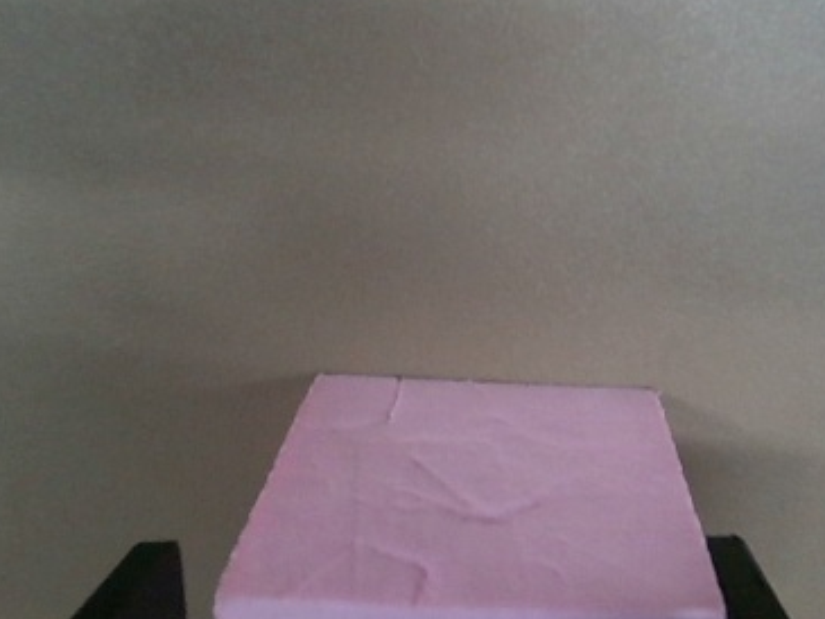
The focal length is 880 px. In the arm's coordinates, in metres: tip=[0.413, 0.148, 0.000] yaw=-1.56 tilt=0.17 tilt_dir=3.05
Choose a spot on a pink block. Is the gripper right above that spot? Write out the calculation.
Pink block: at (466, 583)
Going straight down, the gripper lands at: (444, 534)
Offset right in the picture ≈ 0.007 m
Offset up in the picture ≈ 0.030 m (measured in the arm's xy plane; from this camera angle, the point appears below the landing spot)
Picture right, in the arm's axes = (cos(yaw), sin(yaw)) = (cos(-1.56), sin(-1.56)) = (0.011, -1.000)
Picture up, in the arm's axes = (-sin(yaw), cos(yaw)) = (1.000, 0.011)
Move = offset right × picture right + offset up × picture up = 0.007 × (0.011, -1.000) + 0.030 × (1.000, 0.011) = (0.030, -0.007) m
Target = tip + move = (0.413, 0.148) + (0.030, -0.007) = (0.443, 0.141) m
Length of the move = √(0.030² + (-0.007)²) = 0.031 m
Lined up (within 0.02 m)? 0.031 ≥ 0.02, so no
